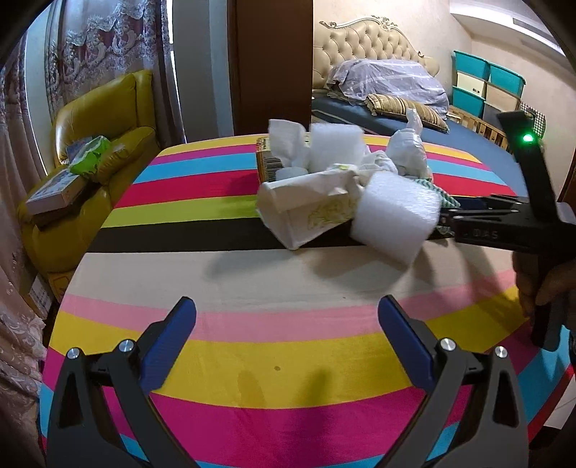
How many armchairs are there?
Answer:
There is one armchair.
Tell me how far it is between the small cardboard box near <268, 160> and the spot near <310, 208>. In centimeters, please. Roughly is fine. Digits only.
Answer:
8
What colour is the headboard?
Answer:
Cream
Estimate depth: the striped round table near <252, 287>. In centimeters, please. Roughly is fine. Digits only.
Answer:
17
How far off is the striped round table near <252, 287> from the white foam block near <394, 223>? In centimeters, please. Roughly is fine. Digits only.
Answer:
12
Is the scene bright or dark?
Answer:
Bright
